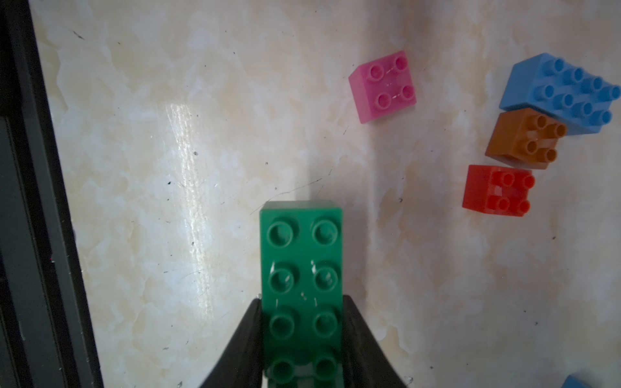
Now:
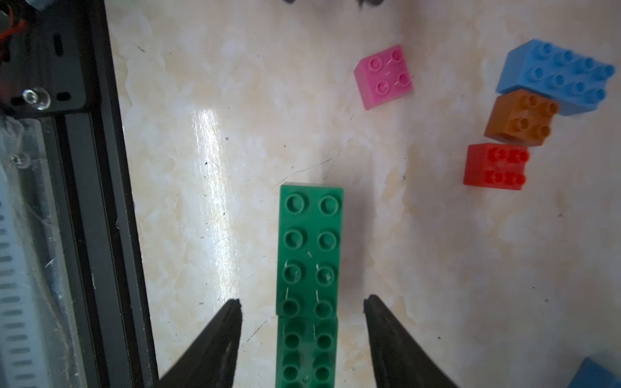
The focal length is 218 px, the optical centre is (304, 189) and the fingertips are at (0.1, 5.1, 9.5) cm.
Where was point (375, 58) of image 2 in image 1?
[375, 65]
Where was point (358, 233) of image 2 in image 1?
[352, 261]
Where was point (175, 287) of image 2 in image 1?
[133, 331]
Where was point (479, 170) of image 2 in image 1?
[482, 194]
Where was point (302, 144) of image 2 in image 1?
[288, 161]
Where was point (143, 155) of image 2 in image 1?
[85, 172]
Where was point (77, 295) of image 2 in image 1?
out of view
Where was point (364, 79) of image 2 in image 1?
[361, 88]
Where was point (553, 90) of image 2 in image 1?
[561, 110]
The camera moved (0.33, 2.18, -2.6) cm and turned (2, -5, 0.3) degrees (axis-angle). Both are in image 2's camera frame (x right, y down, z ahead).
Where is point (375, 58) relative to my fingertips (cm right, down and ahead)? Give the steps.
In image 1: (375, 65)
Lens distortion: small
With the camera's turn undone = (375, 65) rotated by (-2, 5, -0.3) degrees = (394, 71)
Parallax in x = 394 - 375 = 19 px
Pixels from centre = 394 - 304 = 90 px
Depth = (focal length * move right - pixels from centre * move ahead) / parallax = (218 * 0.33 - 90 * (-2.6)) / 19 = (71.94 - (-234)) / 19 = 305.94 / 19 = 16.1 cm
Right of the camera ≈ 5.2 cm
Down from the camera ≈ -9.0 cm
Offset = (right, down, depth) - fingertips = (5.2, -9.0, 16.1) - (0.1, 5.1, 9.5) = (5.1, -14.1, 6.6) cm
Between the fingers? no
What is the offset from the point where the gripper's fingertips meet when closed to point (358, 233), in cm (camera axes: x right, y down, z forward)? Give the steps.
In image 1: (352, 261)
Lens distortion: small
With the camera's turn undone = (352, 261) rotated by (-2, 5, -0.3) degrees = (374, 271)
Parallax in y = 271 - 233 = 38 px
Pixels from centre = 271 - 189 = 82 px
Depth = (focal length * move down - pixels from centre * move ahead) / parallax = (218 * 2.18 - 82 * (-2.6)) / 38 = (475.24 - (-213.2)) / 38 = 688.44 / 38 = 18.1 cm
Right of the camera ≈ 4.5 cm
Down from the camera ≈ 3.4 cm
Offset = (right, down, depth) - fingertips = (4.5, 3.4, 18.1) - (0.1, 5.1, 9.5) = (4.4, -1.7, 8.6) cm
Between the fingers? no
